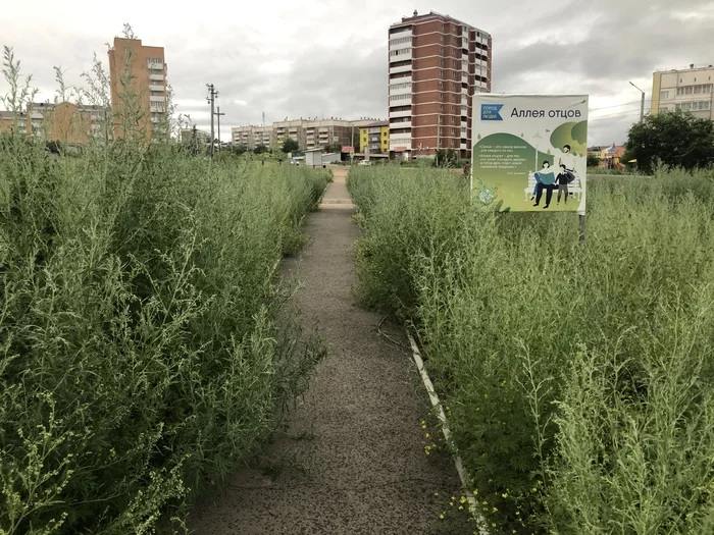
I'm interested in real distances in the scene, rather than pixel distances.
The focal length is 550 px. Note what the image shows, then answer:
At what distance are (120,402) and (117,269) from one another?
1.86 feet

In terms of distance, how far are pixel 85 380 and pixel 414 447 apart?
7.83ft

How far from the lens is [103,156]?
3.85 m

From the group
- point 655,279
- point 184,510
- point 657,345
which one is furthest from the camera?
point 655,279

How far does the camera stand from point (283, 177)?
1530 cm

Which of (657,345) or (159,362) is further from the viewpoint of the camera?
(657,345)

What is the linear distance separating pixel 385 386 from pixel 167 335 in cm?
282

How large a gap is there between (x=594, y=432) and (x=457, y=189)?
6.51 m

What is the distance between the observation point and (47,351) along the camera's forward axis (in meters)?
2.10

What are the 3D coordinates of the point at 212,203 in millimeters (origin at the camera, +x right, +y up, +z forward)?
(-1074, 478, 4105)

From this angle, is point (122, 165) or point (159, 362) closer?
point (159, 362)

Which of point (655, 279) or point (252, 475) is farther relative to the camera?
point (655, 279)

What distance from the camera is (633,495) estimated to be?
205cm

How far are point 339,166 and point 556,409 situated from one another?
76.7 m

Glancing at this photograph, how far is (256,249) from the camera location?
5.08 m

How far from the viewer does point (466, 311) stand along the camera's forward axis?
379 centimetres

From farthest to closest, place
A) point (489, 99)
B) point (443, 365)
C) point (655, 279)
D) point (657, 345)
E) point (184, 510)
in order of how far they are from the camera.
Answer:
point (489, 99), point (655, 279), point (443, 365), point (657, 345), point (184, 510)

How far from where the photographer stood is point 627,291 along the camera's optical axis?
14.1 feet

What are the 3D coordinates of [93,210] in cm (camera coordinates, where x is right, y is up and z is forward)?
(-140, 30, 292)

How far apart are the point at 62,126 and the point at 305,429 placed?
2887 millimetres

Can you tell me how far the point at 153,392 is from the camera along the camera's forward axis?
2.43 meters

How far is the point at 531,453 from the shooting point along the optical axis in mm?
2875

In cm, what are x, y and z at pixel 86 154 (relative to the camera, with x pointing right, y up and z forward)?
(-190, 79, 387)
